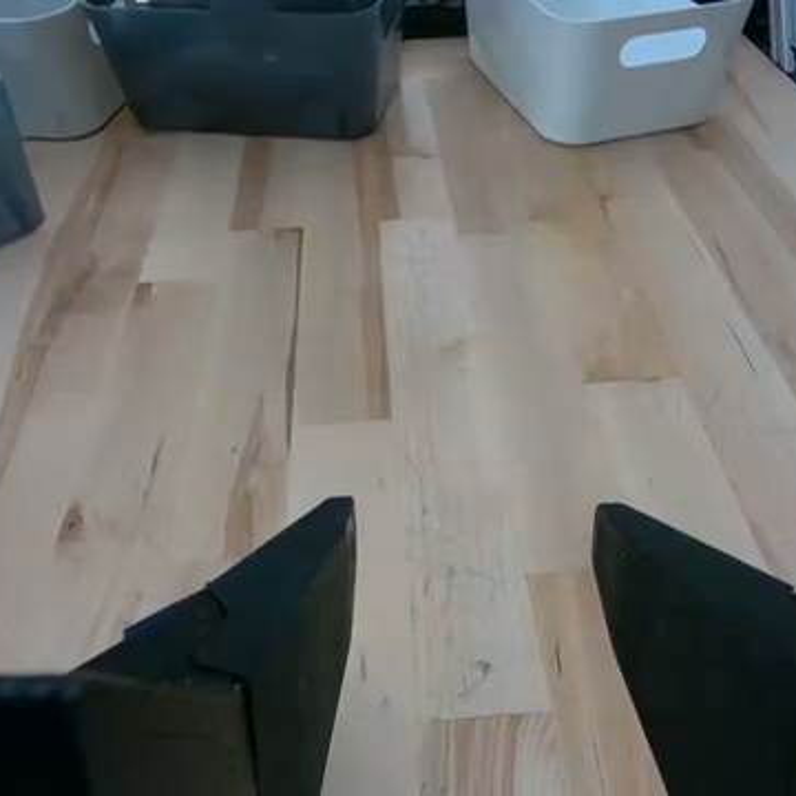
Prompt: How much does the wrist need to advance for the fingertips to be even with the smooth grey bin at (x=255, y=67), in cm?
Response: 40.7

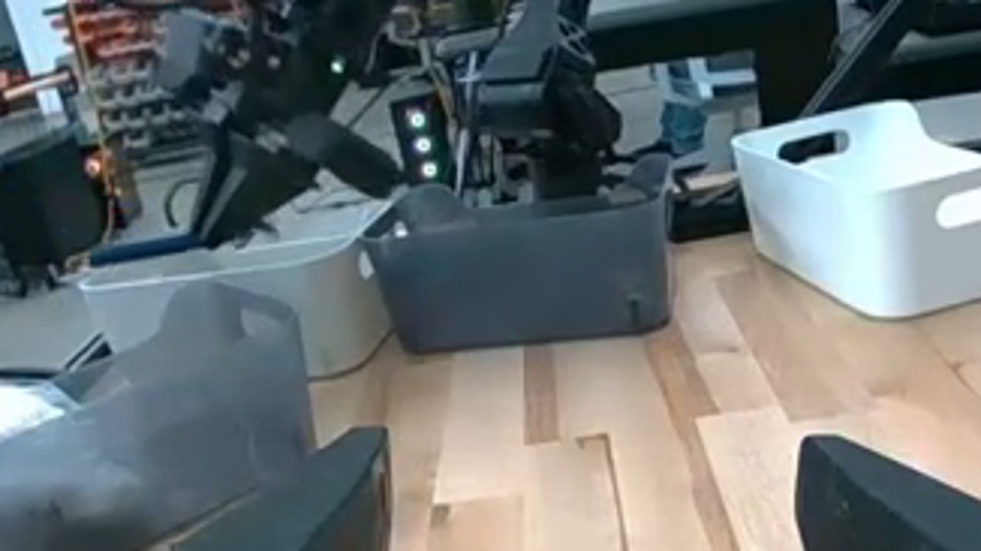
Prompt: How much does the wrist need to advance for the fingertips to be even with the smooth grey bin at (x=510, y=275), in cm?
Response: 39.1

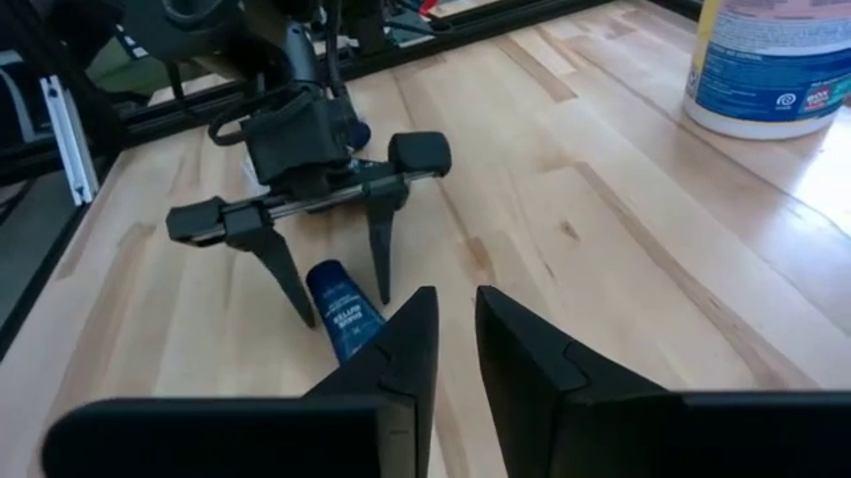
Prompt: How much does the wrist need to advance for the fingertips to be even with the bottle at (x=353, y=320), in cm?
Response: 13.6

